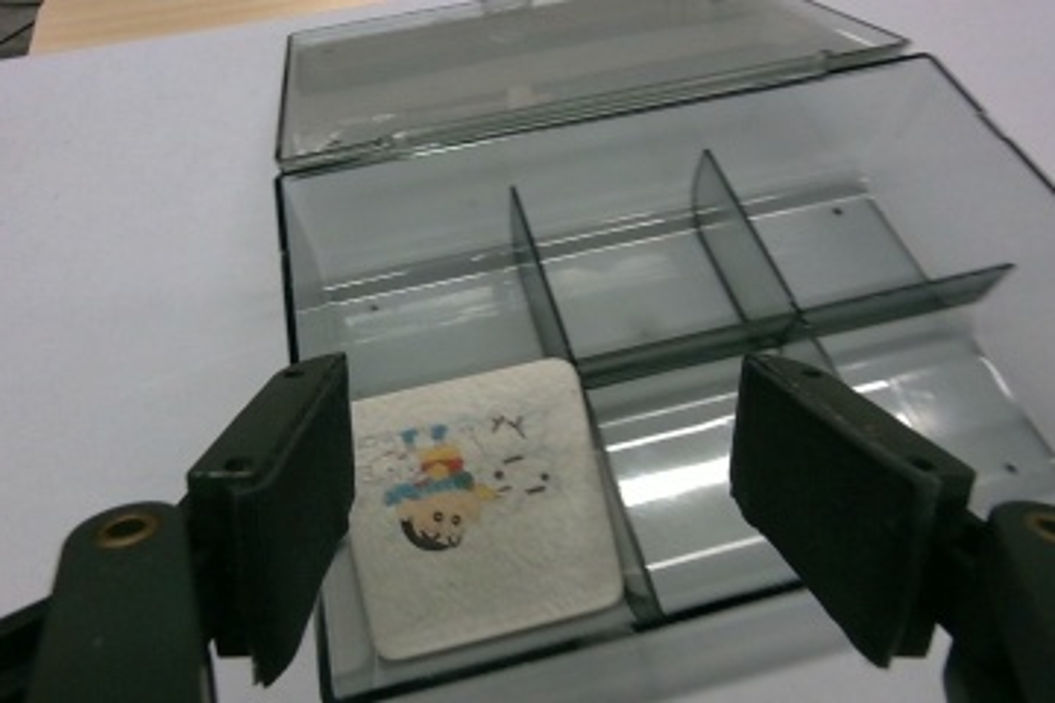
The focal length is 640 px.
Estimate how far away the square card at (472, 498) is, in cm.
14.1
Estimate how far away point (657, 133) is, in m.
0.179
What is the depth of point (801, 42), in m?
0.191
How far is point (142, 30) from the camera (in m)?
0.299
